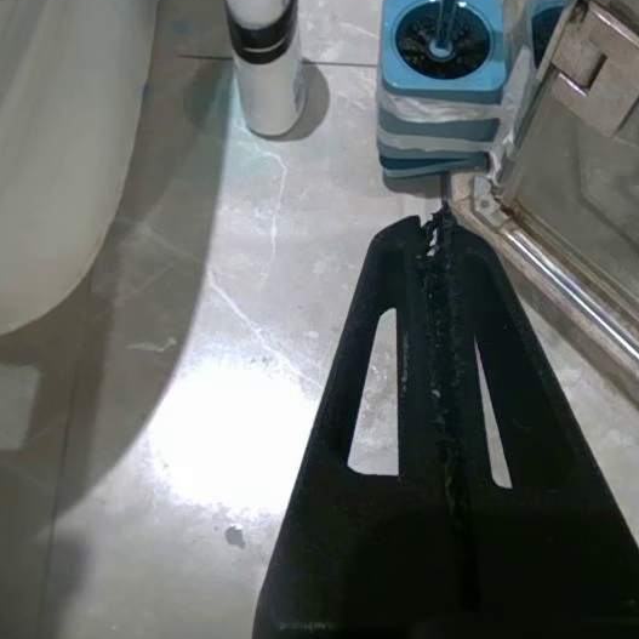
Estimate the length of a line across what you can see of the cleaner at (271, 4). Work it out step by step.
Physical size ~ 5.5 cm
Opposite edges: (228, 10), (296, 1)
Apparent size = sqrt((296 - 228)**2 + (10 - 1)**2) = 69 px
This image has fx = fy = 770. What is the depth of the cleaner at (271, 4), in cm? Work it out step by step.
Depth = focal length * physical size / apparent size = 770 * 5.5 / 69 = 61.4 cm
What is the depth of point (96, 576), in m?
0.643
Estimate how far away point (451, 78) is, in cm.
60.8
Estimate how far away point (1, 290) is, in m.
0.604
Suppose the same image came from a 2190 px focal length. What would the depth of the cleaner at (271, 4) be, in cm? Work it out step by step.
Depth = focal length * physical size / apparent size = 2190 * 5.5 / 69 = 174.6 cm
